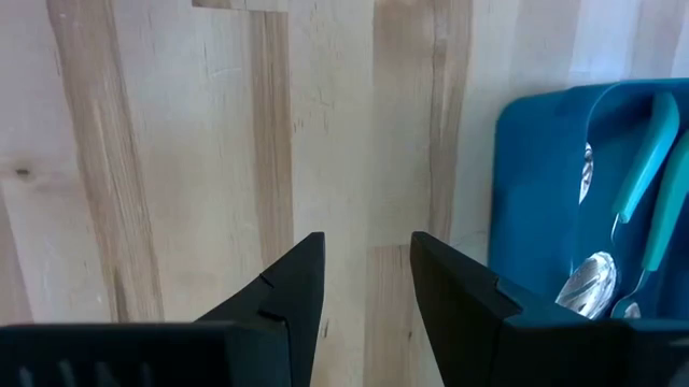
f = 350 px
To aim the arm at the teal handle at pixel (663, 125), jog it 19.1cm right and 1.8cm up.
